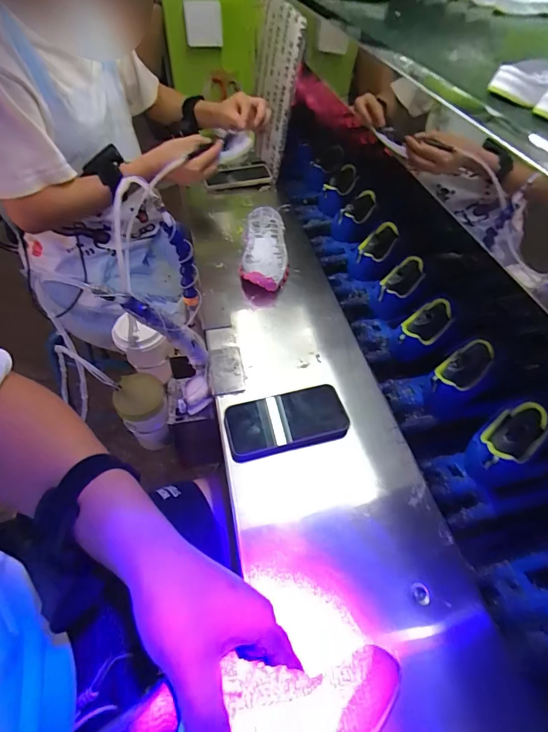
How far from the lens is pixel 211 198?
107.0 cm

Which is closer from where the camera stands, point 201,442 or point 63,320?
point 201,442

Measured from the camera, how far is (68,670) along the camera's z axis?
0.380 m

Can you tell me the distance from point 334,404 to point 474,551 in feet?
0.813

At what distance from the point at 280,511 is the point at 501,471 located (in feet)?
1.080

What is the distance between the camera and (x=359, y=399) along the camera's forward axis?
57.4 centimetres

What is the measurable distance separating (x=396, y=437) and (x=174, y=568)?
36.3cm

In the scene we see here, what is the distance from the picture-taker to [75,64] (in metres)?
0.691

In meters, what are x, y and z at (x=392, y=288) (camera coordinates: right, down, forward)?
(0.210, -0.138, 0.692)

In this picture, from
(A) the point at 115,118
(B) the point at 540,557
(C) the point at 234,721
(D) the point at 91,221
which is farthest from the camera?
(D) the point at 91,221

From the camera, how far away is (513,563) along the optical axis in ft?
1.606

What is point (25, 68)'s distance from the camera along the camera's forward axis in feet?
1.985

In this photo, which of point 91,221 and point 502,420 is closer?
point 502,420

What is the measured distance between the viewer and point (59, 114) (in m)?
0.690

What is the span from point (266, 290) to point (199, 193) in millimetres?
510

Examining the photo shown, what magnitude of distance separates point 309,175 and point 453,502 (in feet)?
3.209

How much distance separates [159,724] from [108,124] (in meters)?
0.872

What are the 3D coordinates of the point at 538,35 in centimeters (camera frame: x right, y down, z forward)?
(67.2, -83.7, 96.2)

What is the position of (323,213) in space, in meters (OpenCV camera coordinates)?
(0.128, -0.394, 1.002)

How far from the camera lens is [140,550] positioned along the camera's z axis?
0.275 metres

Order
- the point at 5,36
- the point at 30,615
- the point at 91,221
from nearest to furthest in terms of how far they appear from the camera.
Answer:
the point at 30,615
the point at 5,36
the point at 91,221

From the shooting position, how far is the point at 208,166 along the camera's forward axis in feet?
2.392

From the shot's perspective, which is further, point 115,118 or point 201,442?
point 115,118
